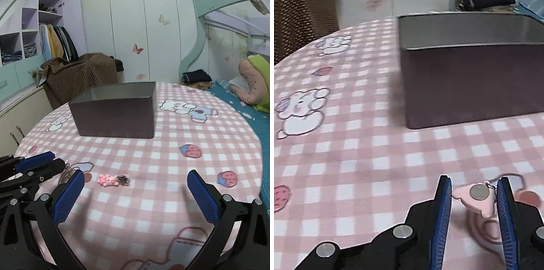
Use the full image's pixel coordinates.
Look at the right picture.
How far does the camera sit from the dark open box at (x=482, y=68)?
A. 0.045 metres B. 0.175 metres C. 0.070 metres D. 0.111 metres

B

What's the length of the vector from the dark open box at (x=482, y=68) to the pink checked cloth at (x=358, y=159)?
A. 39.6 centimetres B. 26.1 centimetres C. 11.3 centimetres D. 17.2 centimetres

C

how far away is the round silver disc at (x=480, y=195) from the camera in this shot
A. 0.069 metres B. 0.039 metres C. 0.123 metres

C

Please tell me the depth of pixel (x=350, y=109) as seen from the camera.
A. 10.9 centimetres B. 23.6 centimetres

B

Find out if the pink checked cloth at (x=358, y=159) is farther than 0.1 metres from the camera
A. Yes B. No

A

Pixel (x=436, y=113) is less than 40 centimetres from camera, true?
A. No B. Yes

B

